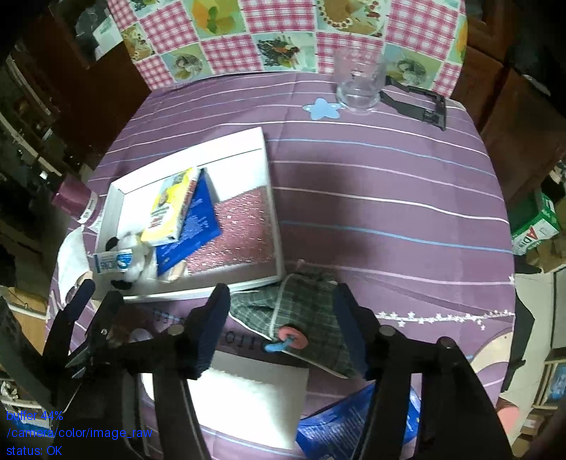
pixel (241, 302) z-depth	185 mm
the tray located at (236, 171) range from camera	284 mm
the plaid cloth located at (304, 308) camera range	154 mm
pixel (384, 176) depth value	244 mm
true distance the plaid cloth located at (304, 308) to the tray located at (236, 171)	206 mm
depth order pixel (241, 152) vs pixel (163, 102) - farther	pixel (163, 102)
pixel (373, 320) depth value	82 mm
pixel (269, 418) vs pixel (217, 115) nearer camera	pixel (269, 418)
